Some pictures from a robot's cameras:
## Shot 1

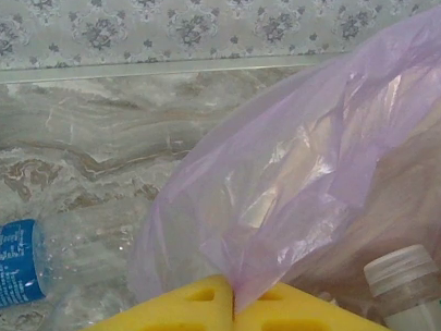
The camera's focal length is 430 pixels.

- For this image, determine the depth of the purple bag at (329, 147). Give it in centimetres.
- As far as I can tell, the purple bag at (329, 147) is 8.6 cm from the camera.
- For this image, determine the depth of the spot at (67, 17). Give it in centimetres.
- The depth of the spot at (67, 17) is 48.9 cm.
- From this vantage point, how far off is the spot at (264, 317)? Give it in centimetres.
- The z-distance from the camera to the spot at (264, 317) is 7.2 cm.
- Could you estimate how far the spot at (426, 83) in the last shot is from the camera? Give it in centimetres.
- The z-distance from the camera to the spot at (426, 83) in the last shot is 9.2 cm.
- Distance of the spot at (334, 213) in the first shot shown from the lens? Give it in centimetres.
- In camera coordinates, the spot at (334, 213) in the first shot shown has a depth of 8.2 cm.
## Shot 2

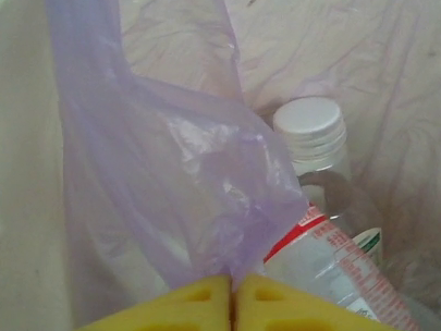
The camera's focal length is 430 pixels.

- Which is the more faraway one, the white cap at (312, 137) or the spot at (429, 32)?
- Of the white cap at (312, 137) and the spot at (429, 32), the one farther from the camera is the white cap at (312, 137).
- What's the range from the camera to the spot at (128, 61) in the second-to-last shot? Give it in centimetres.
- The camera is separated from the spot at (128, 61) in the second-to-last shot by 56.1 cm.
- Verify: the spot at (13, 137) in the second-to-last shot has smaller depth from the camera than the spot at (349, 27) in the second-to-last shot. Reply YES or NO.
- YES
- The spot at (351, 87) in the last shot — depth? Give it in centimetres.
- The camera sees the spot at (351, 87) in the last shot at a depth of 23.4 cm.
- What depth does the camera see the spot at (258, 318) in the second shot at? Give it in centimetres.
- The estimated depth of the spot at (258, 318) in the second shot from the camera is 7.1 cm.
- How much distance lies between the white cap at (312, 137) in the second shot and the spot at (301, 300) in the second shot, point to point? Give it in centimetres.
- As the crow flies, the white cap at (312, 137) in the second shot to the spot at (301, 300) in the second shot is 16.2 cm.
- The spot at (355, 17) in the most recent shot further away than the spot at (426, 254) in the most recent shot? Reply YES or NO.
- NO
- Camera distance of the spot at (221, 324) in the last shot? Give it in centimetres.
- From the lens, the spot at (221, 324) in the last shot is about 7.0 cm away.
